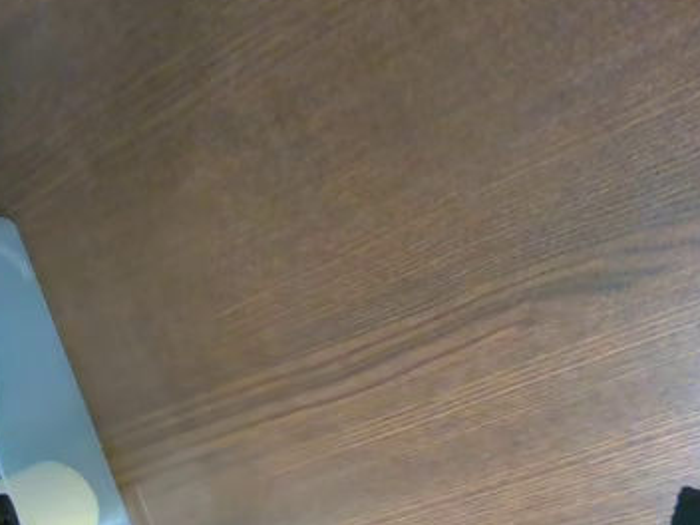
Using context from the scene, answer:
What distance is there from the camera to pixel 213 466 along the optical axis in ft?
1.206

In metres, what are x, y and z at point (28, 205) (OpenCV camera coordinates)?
(-0.191, -0.033, 0.378)

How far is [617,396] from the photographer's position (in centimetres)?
30.7

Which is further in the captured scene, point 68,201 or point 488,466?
point 68,201

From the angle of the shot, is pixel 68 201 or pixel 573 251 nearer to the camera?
pixel 573 251

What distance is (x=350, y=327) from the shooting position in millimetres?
336

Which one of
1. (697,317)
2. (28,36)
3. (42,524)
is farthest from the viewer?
(28,36)

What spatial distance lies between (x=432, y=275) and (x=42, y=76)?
247 millimetres

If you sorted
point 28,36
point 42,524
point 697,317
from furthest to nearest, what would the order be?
1. point 28,36
2. point 42,524
3. point 697,317

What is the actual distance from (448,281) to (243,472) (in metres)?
0.162

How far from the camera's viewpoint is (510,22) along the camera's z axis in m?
0.300

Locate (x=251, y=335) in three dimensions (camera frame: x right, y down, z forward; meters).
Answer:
(-0.054, 0.040, 0.351)

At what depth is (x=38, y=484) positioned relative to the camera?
0.330m

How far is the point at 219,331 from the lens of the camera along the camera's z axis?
356mm

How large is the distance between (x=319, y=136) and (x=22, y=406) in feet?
0.696

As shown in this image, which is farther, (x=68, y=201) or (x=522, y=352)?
(x=68, y=201)

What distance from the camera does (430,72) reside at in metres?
0.312

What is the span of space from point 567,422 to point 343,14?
22.7 cm

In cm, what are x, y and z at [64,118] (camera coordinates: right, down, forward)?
(-16.2, -8.2, 36.5)

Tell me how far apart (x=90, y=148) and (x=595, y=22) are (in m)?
0.268

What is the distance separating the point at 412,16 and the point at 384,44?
1.8 cm

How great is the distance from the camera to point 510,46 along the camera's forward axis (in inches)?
11.86

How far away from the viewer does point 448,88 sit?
0.310 m
